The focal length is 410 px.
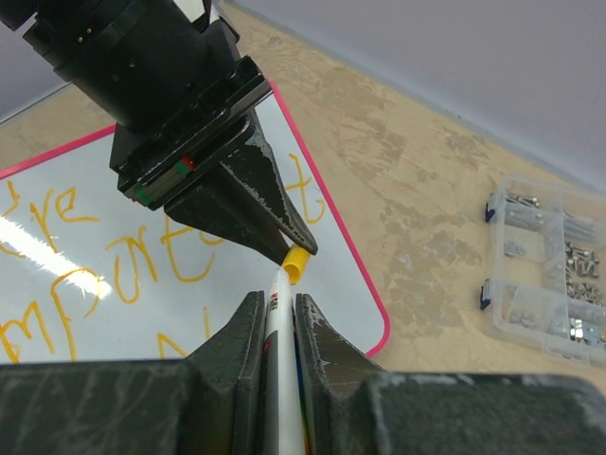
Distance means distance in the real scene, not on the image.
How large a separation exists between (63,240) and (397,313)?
321mm

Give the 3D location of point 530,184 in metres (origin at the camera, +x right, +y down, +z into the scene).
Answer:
(0.291, -0.055, 0.535)

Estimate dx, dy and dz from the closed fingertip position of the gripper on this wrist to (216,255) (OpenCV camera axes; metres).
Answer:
(-0.064, -0.005, 0.190)

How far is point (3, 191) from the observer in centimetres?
28.6

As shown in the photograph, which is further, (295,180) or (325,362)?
(295,180)

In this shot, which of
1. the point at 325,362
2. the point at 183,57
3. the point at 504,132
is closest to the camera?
the point at 325,362

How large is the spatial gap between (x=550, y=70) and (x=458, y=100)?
12.5 cm

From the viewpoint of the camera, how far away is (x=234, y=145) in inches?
6.79

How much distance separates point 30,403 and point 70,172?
31.6cm

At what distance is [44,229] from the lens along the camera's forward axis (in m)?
0.29

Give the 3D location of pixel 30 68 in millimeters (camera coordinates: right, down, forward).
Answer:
(-407, -237, 595)

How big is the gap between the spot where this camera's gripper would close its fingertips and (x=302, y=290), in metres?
0.22

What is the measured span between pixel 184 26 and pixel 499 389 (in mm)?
180

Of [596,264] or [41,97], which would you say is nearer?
[596,264]

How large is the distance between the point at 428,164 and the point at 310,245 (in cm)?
38.0

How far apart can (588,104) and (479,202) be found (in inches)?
6.67

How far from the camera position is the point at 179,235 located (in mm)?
328

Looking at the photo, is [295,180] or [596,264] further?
[596,264]

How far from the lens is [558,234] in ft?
1.54

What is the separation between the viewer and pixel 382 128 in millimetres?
585

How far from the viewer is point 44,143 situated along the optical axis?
53.7 cm

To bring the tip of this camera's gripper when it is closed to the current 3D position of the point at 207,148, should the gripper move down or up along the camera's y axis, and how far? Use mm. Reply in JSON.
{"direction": "up", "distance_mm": 62}

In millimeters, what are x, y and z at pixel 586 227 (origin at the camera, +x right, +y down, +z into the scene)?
(334, 1, 494)

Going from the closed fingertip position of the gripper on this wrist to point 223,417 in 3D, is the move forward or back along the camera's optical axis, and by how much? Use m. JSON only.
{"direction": "back", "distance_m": 0.101}

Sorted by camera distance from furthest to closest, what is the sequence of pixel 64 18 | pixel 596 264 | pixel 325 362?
pixel 596 264
pixel 64 18
pixel 325 362

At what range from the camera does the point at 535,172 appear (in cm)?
55.9

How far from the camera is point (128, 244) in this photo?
1.031 ft
